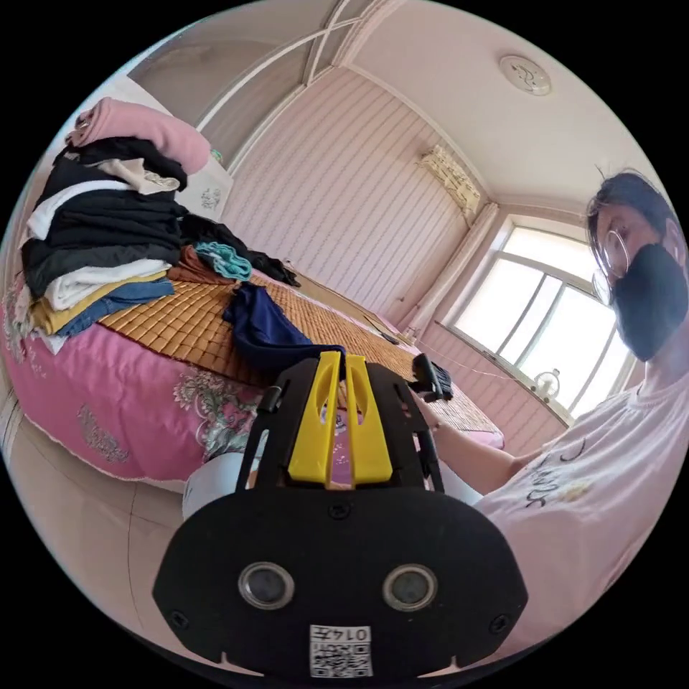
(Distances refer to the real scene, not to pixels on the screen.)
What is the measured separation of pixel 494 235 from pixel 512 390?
244.0 centimetres

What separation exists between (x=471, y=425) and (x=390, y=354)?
2.162ft

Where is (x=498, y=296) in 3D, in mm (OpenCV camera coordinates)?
(2218, -802, 2389)

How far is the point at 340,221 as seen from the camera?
85.29 inches

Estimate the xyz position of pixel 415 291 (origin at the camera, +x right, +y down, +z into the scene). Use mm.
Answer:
(1097, -957, 3026)

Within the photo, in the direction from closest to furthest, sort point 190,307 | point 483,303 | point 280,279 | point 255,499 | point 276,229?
point 255,499 < point 190,307 < point 280,279 < point 276,229 < point 483,303

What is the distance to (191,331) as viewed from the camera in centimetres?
38.4

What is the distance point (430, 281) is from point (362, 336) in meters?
2.378

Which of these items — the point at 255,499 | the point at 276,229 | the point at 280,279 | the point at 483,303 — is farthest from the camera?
the point at 483,303

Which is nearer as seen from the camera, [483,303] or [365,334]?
[365,334]

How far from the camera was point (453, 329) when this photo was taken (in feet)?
9.129

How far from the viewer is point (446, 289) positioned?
281.5cm

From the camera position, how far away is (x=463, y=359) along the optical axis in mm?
2373

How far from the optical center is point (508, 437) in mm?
1590

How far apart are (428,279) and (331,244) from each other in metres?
1.661

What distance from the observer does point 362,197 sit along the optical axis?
2.064 meters

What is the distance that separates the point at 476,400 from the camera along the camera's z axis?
79.71 inches

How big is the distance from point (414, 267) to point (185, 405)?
3.163m

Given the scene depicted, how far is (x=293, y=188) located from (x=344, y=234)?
0.847m

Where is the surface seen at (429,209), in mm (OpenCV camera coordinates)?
(1208, -2072, 2356)

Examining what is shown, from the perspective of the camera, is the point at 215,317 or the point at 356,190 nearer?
the point at 215,317

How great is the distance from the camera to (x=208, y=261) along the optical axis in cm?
55.5

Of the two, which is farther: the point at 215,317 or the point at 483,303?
the point at 483,303
